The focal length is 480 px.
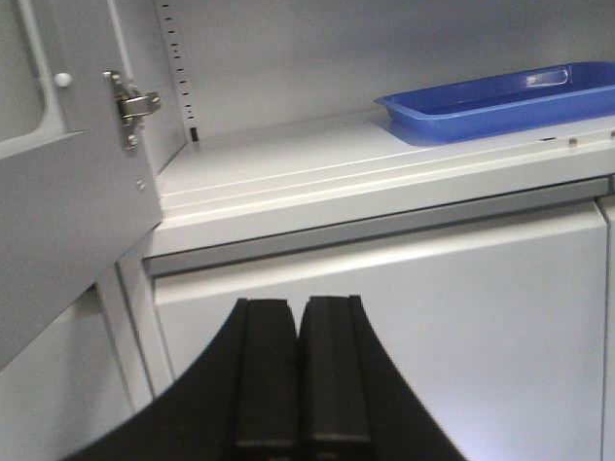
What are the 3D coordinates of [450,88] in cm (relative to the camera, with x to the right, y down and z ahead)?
(22.0, -21.9, 74.0)

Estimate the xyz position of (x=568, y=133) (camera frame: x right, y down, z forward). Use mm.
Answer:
(259, -97, 483)

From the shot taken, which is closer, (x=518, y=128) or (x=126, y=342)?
(x=126, y=342)

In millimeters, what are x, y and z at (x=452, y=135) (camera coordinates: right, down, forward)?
(159, -105, 530)

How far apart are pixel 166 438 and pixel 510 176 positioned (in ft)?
1.445

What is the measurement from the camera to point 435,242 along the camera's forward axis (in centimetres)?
45.7

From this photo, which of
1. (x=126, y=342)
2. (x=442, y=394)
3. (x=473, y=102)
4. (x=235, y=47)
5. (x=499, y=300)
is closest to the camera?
(x=126, y=342)

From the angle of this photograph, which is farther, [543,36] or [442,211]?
[543,36]

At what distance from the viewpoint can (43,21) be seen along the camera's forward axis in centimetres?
28.9

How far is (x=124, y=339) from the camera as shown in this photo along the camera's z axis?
1.411 feet

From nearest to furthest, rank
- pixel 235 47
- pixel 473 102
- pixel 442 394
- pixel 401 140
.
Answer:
pixel 442 394 < pixel 401 140 < pixel 473 102 < pixel 235 47

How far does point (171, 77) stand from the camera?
0.791 metres

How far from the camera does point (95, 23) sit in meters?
0.348

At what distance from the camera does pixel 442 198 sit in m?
0.448

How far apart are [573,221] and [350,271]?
0.216 m

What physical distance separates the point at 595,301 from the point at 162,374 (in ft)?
1.361

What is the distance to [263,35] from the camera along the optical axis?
80.5 centimetres

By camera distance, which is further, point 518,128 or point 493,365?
point 518,128

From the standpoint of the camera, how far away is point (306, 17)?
0.802 meters

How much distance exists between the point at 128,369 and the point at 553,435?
1.448ft

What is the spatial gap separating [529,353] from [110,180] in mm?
423

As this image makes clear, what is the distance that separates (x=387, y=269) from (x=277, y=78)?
50.6 cm

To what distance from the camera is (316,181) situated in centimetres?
48.4
